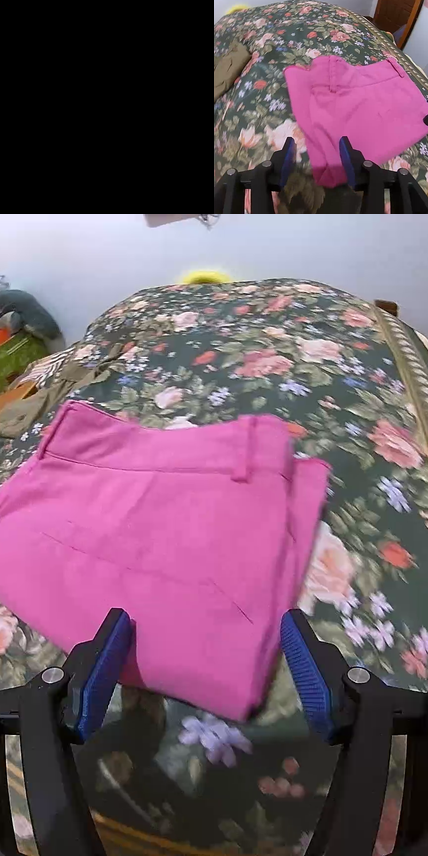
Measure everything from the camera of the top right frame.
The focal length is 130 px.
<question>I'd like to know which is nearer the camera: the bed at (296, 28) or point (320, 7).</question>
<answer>That's the bed at (296, 28).</answer>
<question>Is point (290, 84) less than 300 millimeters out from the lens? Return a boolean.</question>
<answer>True</answer>
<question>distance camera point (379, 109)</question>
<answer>I'd say 152 millimeters.</answer>
